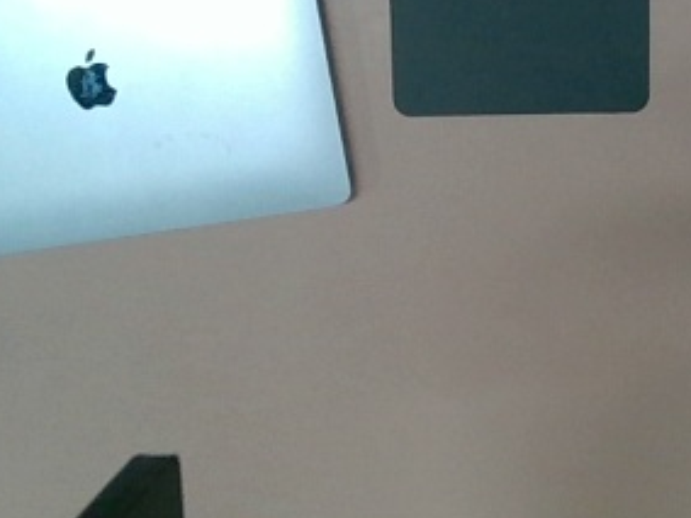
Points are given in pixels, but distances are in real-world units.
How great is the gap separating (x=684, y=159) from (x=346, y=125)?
22.1 cm

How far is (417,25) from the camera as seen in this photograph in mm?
589

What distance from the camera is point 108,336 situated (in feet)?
2.24

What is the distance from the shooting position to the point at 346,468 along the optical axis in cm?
68.4

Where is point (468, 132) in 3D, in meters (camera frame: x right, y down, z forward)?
(0.079, -0.082, 0.604)

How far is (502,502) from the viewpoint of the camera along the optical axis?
0.67m

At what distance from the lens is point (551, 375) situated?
0.64m

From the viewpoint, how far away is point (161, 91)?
621mm

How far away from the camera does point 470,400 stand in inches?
25.79

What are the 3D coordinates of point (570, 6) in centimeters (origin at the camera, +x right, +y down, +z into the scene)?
(14.1, -15.9, 56.9)

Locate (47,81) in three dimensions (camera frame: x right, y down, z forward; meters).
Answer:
(-0.186, -0.115, 0.632)

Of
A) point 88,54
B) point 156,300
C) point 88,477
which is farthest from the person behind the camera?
point 88,477

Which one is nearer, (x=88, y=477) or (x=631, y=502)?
(x=631, y=502)

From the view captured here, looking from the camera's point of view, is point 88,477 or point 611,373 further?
point 88,477

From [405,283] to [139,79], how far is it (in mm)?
215

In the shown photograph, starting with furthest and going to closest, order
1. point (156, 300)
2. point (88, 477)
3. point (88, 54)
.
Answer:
point (88, 477) → point (156, 300) → point (88, 54)

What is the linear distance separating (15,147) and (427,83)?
0.880 feet

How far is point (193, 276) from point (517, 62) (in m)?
0.26

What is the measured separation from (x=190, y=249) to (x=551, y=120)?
0.25 m

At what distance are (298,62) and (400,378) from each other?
22.4 centimetres

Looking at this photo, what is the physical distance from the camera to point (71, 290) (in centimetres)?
67.8

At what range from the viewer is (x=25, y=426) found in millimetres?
712

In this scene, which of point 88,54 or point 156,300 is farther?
point 156,300
